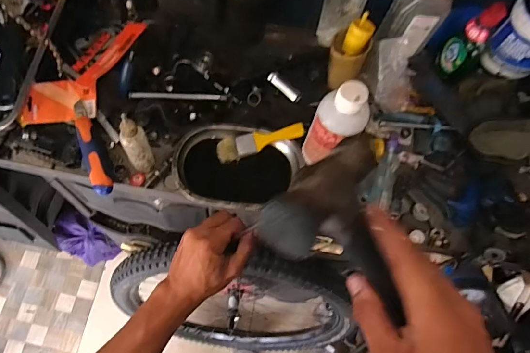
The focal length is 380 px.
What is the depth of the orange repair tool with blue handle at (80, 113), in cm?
67.5
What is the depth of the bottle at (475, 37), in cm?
64.9
